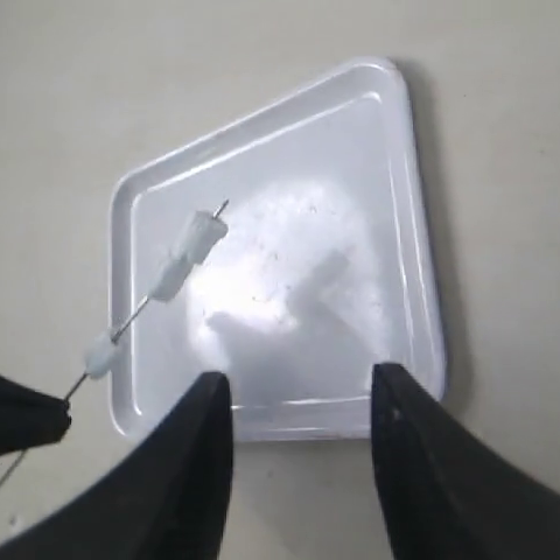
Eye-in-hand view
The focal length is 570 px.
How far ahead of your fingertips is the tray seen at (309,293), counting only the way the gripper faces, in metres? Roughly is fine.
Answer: 0.20 m
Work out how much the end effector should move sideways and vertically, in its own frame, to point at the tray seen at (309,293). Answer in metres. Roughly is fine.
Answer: 0.01 m right / 0.06 m down
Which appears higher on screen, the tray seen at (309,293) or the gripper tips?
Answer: the tray seen at (309,293)
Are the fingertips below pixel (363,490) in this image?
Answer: no
